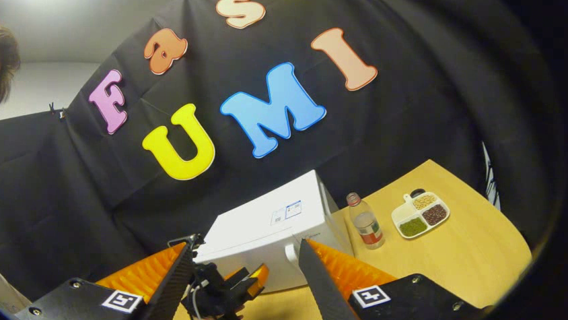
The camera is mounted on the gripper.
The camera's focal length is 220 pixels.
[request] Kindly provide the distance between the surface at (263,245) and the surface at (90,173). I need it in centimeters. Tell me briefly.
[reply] I get 113.0 centimeters.
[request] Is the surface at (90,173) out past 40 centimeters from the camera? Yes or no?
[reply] yes
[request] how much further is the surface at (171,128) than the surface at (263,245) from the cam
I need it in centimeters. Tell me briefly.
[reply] Just about 35.6 centimeters.
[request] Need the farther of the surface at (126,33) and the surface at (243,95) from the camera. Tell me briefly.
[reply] The surface at (126,33), it's more distant.
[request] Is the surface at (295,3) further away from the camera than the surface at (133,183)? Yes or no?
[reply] no
